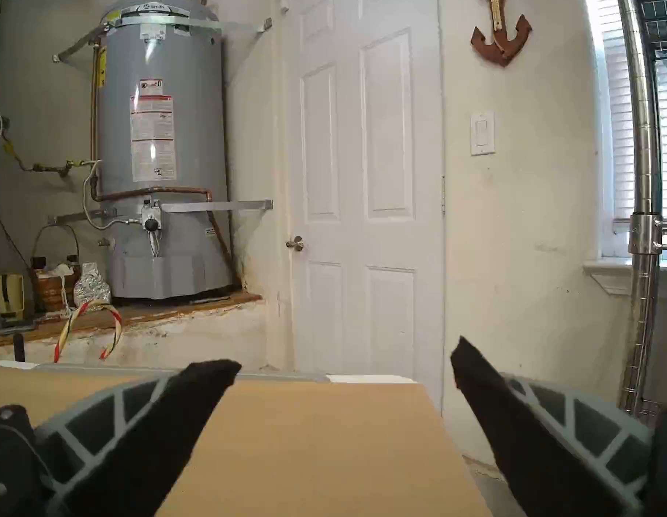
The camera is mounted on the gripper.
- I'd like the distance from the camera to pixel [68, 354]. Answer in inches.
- The camera is 45.1 in from pixel [68, 354].
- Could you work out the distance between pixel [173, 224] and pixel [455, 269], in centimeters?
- Around 122.4 cm, point to point.
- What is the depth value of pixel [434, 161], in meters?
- Around 1.086 m.
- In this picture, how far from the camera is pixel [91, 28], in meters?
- Estimated at 1.750 m.
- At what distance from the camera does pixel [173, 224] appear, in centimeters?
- Somewhere near 157.3 cm.
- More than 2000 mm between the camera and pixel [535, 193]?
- No.
